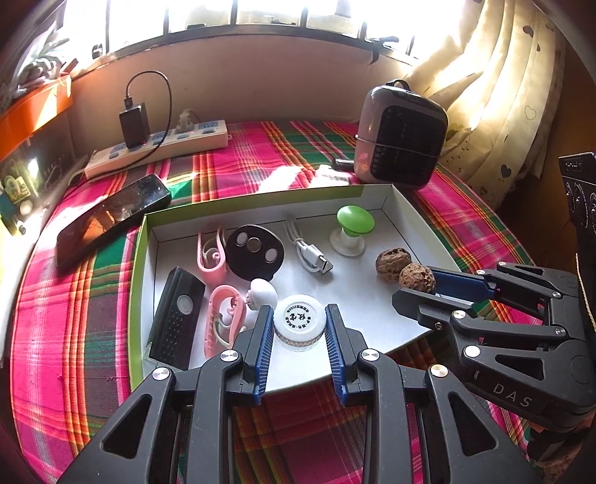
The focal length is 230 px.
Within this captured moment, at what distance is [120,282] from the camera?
0.500 feet

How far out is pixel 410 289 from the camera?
0.124 meters

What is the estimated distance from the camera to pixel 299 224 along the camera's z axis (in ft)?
0.694

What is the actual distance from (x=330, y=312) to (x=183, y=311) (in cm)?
8.8

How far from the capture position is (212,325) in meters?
0.127

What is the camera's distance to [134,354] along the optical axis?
0.093m

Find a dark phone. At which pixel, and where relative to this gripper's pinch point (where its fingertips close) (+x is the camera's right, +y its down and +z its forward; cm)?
[111, 218], offset (-19.8, -7.2, 5.2)

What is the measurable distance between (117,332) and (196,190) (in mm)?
171

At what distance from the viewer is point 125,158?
0.832 ft

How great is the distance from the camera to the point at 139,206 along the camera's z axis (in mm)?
197

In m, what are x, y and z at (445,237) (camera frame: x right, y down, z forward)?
(0.178, -0.019, 0.235)

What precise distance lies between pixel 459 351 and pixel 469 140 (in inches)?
28.81

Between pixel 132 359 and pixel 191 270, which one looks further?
pixel 191 270

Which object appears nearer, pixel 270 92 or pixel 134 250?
pixel 134 250

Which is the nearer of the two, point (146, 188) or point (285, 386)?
point (285, 386)

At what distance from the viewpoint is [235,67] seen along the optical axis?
1.073 ft

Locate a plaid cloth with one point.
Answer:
(74, 298)

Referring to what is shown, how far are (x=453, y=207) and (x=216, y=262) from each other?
32.7cm

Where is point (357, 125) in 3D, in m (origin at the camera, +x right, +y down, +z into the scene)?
(0.138, -0.298, 0.462)
